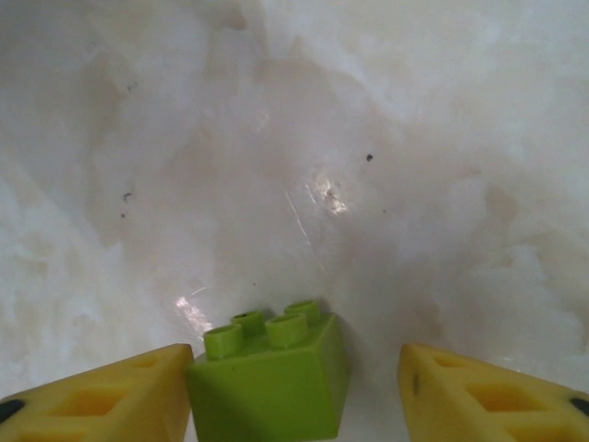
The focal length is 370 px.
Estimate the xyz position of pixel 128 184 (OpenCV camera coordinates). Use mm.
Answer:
(-55, -12, 121)

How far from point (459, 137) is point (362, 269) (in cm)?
4.4

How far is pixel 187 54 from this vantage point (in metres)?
0.117

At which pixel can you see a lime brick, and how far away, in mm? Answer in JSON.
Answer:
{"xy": [272, 382], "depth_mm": 77}

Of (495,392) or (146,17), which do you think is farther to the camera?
(146,17)

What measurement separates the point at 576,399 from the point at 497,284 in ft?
0.112

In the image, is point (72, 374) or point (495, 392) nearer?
point (495, 392)

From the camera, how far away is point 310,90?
0.107 metres

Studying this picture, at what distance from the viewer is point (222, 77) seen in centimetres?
11.4

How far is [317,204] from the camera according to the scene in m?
0.106

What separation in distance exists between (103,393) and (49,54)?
0.399 ft

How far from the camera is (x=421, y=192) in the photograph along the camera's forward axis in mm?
99

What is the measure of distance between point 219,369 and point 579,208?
9.6 cm

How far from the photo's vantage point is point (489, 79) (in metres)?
0.096

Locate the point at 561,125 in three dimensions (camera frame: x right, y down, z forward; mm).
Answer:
(68, -24, 91)

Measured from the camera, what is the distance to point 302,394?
0.076m

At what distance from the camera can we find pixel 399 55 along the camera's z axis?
10.1cm
